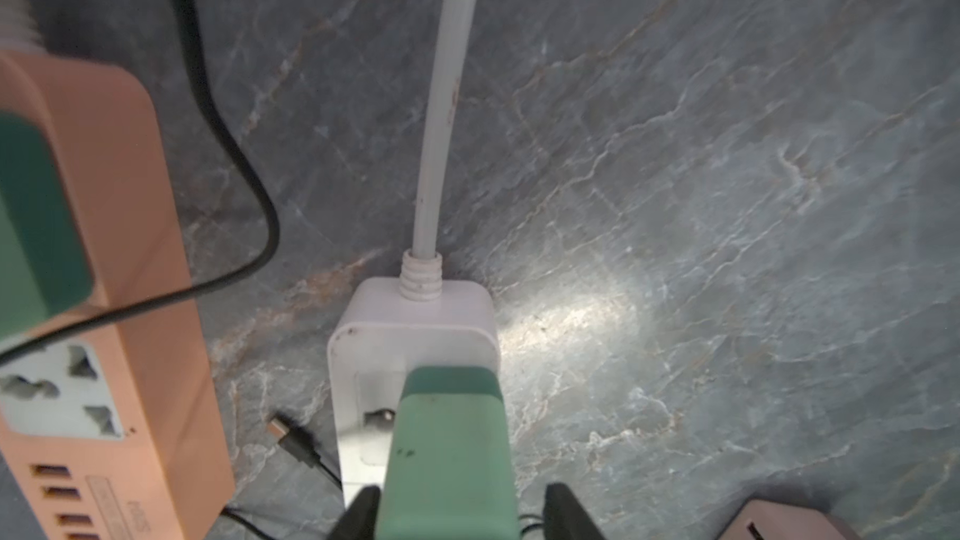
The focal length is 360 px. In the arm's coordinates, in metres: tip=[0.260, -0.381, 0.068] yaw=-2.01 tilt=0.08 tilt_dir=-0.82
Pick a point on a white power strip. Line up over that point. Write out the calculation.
White power strip: at (411, 326)
Spot straight below the gripper: (452, 390)
Offset right in the picture ≈ -0.012 m
Offset up in the picture ≈ 0.042 m
Picture right, in the arm's axes = (cos(yaw), sin(yaw)) = (cos(-2.01), sin(-2.01)) = (-0.425, -0.905)
Picture up, in the arm's axes = (-sin(yaw), cos(yaw)) = (0.905, -0.425)
Move = offset right * picture right + offset up * picture up = -0.012 * (-0.425, -0.905) + 0.042 * (0.905, -0.425) = (0.043, -0.007) m
Target = tip + move = (0.260, -0.381) + (0.043, -0.007) = (0.303, -0.388) m
Distance to move = sqrt(0.043^2 + (-0.007)^2) = 0.044 m
Already lined up (within 0.02 m)? 0.044 >= 0.02, so no
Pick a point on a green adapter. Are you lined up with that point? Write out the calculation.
Green adapter: at (446, 485)
Spot straight below the gripper: (452, 390)
Offset right in the picture ≈ -0.002 m
Offset up in the picture ≈ 0.030 m (as if seen from straight overhead; perspective puts the point's pixel below the landing spot)
Picture right, in the arm's axes = (cos(yaw), sin(yaw)) = (cos(-2.01), sin(-2.01)) = (-0.425, -0.905)
Picture up, in the arm's axes = (-sin(yaw), cos(yaw)) = (0.905, -0.425)
Move = offset right * picture right + offset up * picture up = -0.002 * (-0.425, -0.905) + 0.030 * (0.905, -0.425) = (0.028, -0.011) m
Target = tip + move = (0.260, -0.381) + (0.028, -0.011) = (0.288, -0.392) m
Distance to move = sqrt(0.028^2 + (-0.011)^2) = 0.030 m
Lined up (within 0.02 m)? 0.030 >= 0.02, so no
